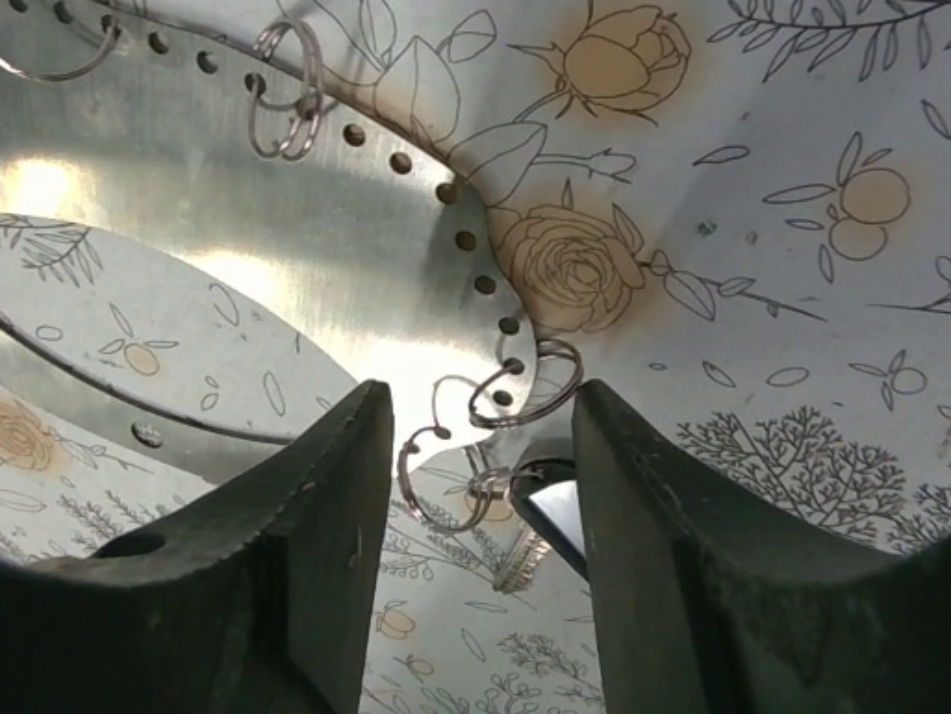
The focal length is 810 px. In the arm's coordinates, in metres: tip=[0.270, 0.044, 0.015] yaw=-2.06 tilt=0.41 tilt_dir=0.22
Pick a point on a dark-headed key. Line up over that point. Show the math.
Dark-headed key: at (551, 516)
Spot straight below the gripper: (500, 352)
Offset right in the image ≈ 0.012 m
Offset up in the image ≈ -0.039 m
Image right, in the arm's axes = (cos(yaw), sin(yaw)) = (cos(-2.06), sin(-2.06)) = (-0.470, -0.883)
Image up, in the arm's axes = (-sin(yaw), cos(yaw)) = (0.883, -0.470)
Move = offset right * image right + offset up * image up = 0.012 * (-0.470, -0.883) + (-0.039) * (0.883, -0.470) = (-0.040, 0.008) m
New position = tip + move = (0.270, 0.044) + (-0.040, 0.008) = (0.230, 0.052) m
Distance to move = sqrt((-0.040)^2 + 0.008^2) = 0.041 m
Lined up before the move (within 0.02 m)? 0.041 >= 0.02, so no
